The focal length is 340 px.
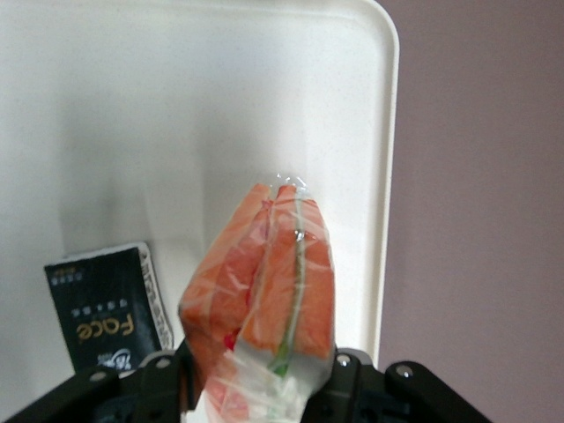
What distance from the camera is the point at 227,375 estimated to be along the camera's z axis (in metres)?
0.112

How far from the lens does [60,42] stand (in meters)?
0.205

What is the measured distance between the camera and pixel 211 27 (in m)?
0.210

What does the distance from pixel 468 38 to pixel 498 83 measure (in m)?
0.036

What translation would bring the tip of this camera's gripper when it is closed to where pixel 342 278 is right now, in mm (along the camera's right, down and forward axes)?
(47, -9, 72)

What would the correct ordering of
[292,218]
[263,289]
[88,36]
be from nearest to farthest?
1. [263,289]
2. [292,218]
3. [88,36]

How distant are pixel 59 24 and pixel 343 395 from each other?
0.250 meters

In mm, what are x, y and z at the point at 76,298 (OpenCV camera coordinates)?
(-119, 49, 190)

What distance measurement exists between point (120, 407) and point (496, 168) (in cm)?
24.9

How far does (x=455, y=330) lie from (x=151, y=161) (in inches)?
9.25

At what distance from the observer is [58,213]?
0.695 ft

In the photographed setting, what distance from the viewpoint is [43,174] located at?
21.0 centimetres

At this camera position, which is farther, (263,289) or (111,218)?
(111,218)

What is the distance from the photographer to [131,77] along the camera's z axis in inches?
8.22

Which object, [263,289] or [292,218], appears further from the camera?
[292,218]

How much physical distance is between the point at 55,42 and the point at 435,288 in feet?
0.954

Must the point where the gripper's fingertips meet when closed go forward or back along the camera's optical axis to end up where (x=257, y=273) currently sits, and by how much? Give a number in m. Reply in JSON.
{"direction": "back", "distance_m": 0.030}

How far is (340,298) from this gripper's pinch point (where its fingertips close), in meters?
0.087

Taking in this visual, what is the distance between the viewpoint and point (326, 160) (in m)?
0.221

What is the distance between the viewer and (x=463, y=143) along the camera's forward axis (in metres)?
0.227

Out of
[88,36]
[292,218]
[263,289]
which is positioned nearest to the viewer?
[263,289]

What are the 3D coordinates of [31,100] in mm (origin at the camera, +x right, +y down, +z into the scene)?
(-156, -68, 206)

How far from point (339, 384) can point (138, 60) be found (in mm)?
211

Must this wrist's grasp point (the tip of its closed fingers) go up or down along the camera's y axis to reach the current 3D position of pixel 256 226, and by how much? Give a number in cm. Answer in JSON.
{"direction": "up", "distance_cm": 4.7}

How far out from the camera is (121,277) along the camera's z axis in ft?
0.631

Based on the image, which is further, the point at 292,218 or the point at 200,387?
the point at 292,218

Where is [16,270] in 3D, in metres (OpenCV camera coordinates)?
(-0.171, 0.037, 0.213)
